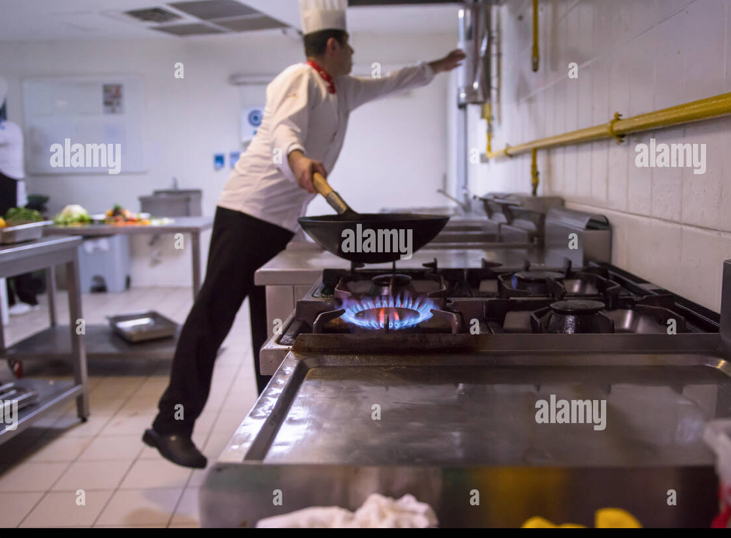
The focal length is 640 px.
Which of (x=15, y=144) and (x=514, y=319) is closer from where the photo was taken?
(x=514, y=319)

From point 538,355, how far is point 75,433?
224cm

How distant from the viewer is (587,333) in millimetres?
911

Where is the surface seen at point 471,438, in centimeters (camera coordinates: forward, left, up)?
(63, -10, -17)

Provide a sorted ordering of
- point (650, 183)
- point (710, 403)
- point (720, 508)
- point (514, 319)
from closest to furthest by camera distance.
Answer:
1. point (720, 508)
2. point (710, 403)
3. point (514, 319)
4. point (650, 183)

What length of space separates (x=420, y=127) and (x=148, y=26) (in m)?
2.47

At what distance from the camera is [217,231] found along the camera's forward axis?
2143 millimetres

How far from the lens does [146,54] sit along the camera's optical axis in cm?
591

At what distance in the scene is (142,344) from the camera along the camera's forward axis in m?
3.36

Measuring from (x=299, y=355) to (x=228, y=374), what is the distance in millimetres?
2514

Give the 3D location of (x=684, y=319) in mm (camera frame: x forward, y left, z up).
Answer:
(980, -490, -78)

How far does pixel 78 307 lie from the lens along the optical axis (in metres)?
2.67

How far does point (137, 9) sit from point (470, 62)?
289 centimetres

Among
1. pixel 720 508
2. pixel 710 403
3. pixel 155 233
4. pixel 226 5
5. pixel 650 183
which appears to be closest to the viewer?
pixel 720 508

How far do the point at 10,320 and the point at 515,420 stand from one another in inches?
194

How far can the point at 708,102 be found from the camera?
0.98 m

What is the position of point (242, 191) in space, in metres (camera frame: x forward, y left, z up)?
(2.13, 0.40, 0.25)

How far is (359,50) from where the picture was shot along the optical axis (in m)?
5.87

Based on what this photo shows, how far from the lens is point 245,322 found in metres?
4.57

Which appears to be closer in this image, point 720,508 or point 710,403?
point 720,508

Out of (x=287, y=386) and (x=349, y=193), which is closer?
(x=287, y=386)

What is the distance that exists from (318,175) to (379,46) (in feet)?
15.7

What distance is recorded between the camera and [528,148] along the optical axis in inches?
95.1
